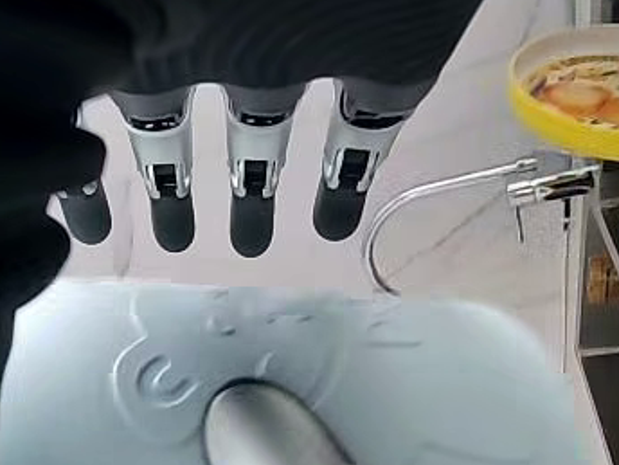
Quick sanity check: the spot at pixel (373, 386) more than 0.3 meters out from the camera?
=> no
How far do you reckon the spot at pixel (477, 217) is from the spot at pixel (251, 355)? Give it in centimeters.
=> 101.2 centimeters
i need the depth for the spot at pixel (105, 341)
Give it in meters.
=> 0.103 meters
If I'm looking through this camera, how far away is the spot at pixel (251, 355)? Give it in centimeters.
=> 11.0 centimeters
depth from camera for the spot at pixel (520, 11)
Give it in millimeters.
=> 896 millimeters
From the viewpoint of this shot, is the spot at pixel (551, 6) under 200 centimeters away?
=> yes
